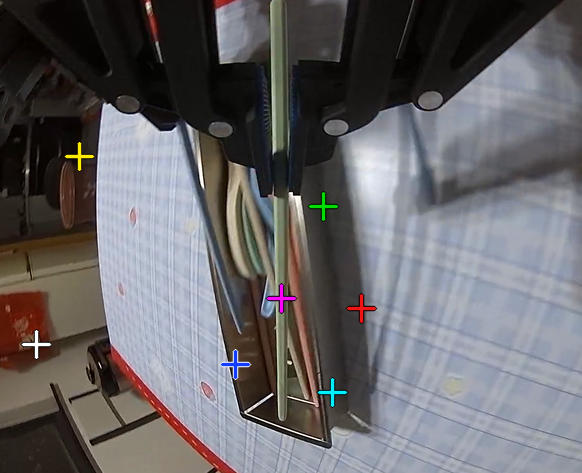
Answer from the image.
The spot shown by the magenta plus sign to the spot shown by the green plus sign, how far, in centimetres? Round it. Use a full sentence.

From the spot shown by the magenta plus sign to the spot shown by the green plus sign it is 9 centimetres.

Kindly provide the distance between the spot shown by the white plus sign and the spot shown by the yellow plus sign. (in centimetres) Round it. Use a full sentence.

From the spot shown by the white plus sign to the spot shown by the yellow plus sign it is 239 centimetres.

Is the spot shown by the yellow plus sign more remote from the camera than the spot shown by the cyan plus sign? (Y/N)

Y

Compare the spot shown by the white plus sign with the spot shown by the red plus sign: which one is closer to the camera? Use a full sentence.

Between the spot shown by the white plus sign and the spot shown by the red plus sign, the one that comes first in depth is the spot shown by the red plus sign.

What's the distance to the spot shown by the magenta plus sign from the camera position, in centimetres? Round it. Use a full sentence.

The distance from the camera to the spot shown by the magenta plus sign comes out to 14 centimetres.

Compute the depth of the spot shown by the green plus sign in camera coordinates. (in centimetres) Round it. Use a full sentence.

The estimated depth of the spot shown by the green plus sign from the camera is 21 centimetres.

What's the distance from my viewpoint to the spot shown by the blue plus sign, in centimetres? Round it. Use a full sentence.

Seen from the camera, the spot shown by the blue plus sign lies at a depth of 23 centimetres.

